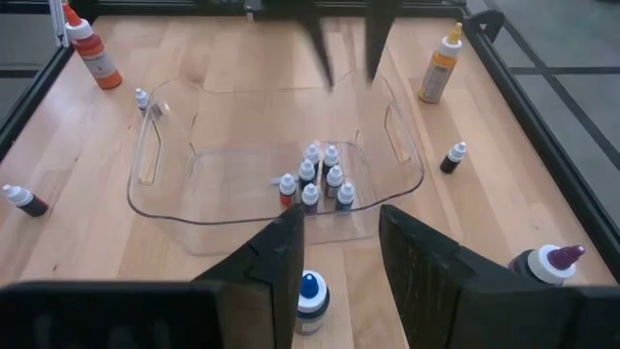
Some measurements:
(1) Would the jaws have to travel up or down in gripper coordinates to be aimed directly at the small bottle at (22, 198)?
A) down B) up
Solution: A
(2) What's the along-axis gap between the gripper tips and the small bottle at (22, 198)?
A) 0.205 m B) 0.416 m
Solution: A
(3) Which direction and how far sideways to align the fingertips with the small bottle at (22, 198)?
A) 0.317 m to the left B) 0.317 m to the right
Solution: A
